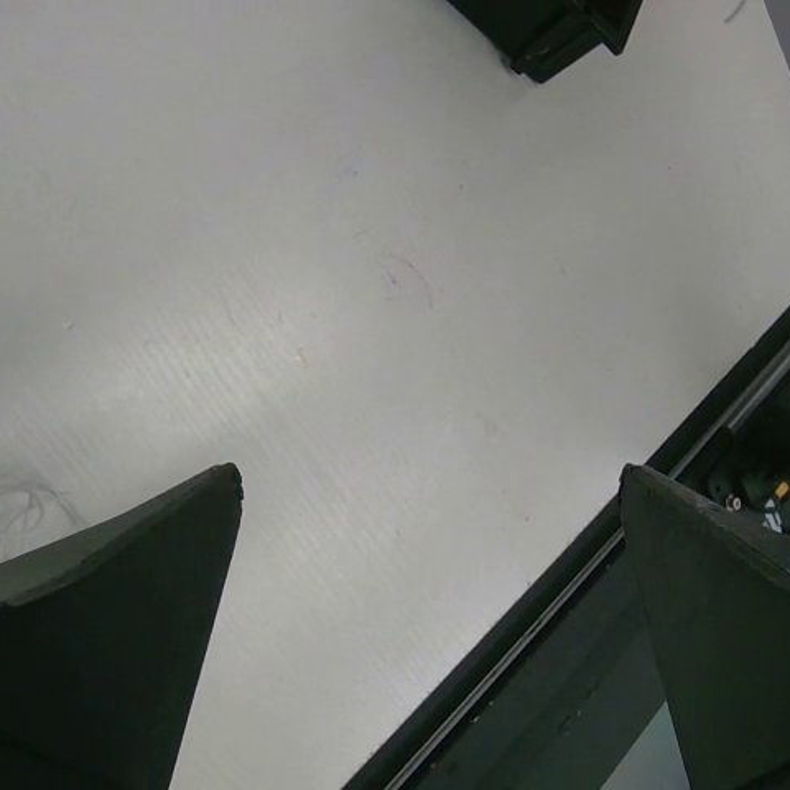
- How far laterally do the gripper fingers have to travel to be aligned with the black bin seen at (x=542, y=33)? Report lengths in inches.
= 2.8 right
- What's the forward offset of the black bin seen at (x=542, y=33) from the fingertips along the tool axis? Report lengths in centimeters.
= 37.3
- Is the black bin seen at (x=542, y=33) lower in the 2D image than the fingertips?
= no
